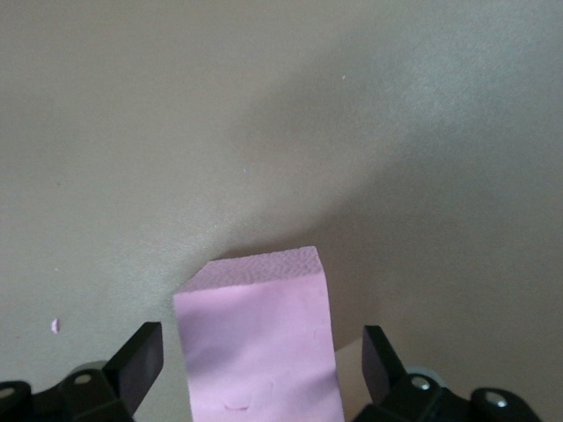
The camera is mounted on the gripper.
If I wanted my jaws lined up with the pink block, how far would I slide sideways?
left: 0.002 metres
